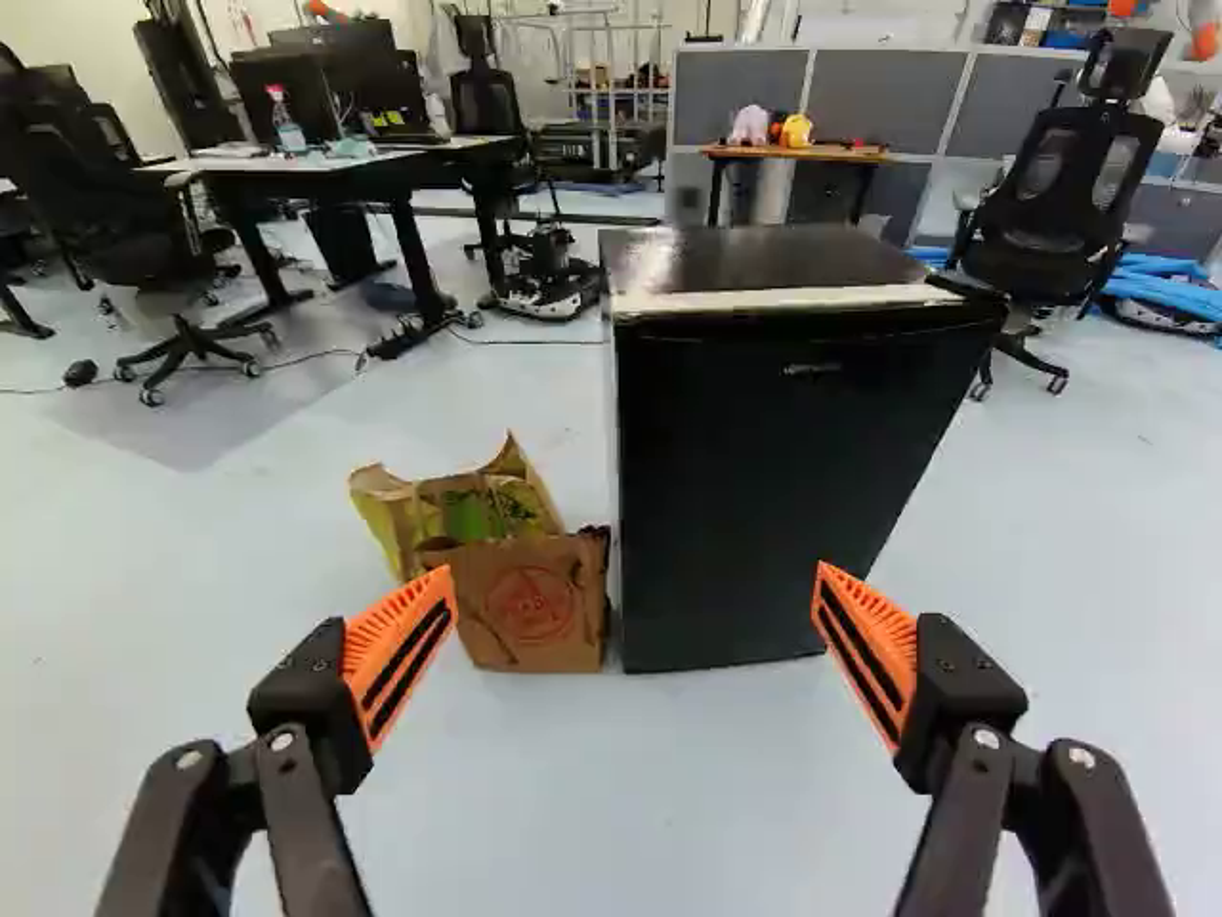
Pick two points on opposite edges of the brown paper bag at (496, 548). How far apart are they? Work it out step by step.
Physical size ≈ 56.7 cm
Opposite edges: (436, 480), (600, 664)
Apparent size = √((600 - 436)² + (664 - 480)²) = 246 px
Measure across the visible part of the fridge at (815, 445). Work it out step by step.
Physical size ≈ 45.2 cm
Opposite edges: (616, 449), (939, 443)
Apparent size = √((939 - 616)² + (449 - 443)²) = 323 px
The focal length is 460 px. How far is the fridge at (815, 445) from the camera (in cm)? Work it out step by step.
Depth = focal length × physical size / apparent size = 460 × 45.2 / 323 = 64.4 cm
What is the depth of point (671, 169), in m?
3.195
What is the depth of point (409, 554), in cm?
112.3
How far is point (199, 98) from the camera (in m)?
3.336
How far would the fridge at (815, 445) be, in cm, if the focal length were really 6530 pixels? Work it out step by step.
Depth = focal length × physical size / apparent size = 6530 × 45.2 / 323 = 913.8 cm
